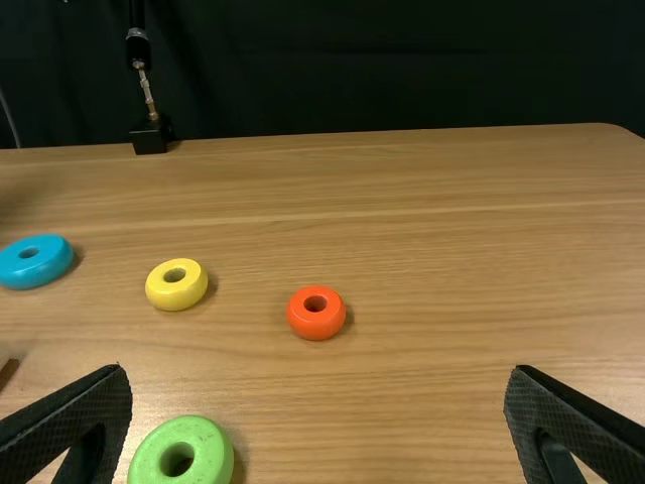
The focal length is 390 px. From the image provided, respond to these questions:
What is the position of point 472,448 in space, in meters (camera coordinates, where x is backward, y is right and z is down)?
(-0.219, 0.088, 0.116)

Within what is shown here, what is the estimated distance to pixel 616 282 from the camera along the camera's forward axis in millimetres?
320

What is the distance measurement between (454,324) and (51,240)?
0.366 metres

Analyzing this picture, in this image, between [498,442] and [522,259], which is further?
[522,259]

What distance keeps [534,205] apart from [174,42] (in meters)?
0.567

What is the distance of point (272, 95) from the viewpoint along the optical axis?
647mm

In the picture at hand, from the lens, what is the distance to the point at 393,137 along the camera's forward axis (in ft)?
1.907

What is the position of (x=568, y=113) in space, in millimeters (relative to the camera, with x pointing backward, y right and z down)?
(-640, 418, -216)

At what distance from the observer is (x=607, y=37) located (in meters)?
0.579

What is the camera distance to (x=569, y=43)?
58.6 centimetres

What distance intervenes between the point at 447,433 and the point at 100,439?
20.1 cm

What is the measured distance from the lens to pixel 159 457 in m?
0.202

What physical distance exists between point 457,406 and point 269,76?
564mm

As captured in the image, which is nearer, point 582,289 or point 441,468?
point 441,468

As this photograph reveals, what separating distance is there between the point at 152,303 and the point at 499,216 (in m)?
0.344

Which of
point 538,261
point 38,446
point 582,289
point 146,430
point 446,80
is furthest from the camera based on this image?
point 446,80

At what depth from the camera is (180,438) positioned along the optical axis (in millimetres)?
209

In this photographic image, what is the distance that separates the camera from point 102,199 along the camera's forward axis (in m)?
0.465

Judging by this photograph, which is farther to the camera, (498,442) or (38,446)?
(498,442)

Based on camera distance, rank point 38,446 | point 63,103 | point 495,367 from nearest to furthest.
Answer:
point 38,446 < point 495,367 < point 63,103

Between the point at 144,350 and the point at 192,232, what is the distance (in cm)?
14.9

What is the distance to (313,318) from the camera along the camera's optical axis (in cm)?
27.6

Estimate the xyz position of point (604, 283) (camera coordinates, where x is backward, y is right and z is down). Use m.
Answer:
(-0.319, 0.238, 0.033)
